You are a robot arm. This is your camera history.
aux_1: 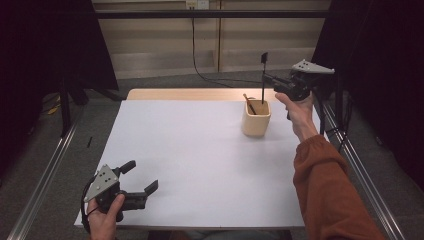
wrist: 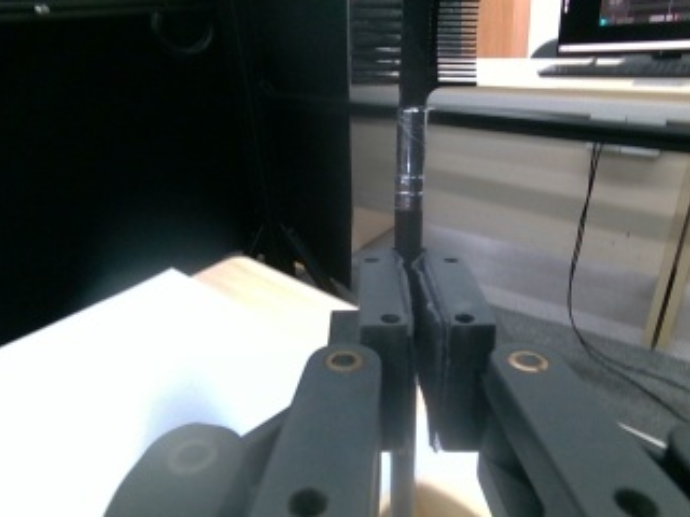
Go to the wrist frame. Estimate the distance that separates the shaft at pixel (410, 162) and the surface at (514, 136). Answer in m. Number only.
1.36
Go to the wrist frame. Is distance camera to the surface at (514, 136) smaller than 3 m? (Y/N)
Y
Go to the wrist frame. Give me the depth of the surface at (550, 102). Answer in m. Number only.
1.18
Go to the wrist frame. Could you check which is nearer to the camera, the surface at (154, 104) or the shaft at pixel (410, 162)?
shaft at pixel (410, 162)
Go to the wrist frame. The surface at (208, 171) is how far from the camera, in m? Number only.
1.52
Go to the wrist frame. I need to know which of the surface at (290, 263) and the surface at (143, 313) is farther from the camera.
surface at (290, 263)
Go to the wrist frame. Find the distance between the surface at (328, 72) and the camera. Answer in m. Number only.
1.25
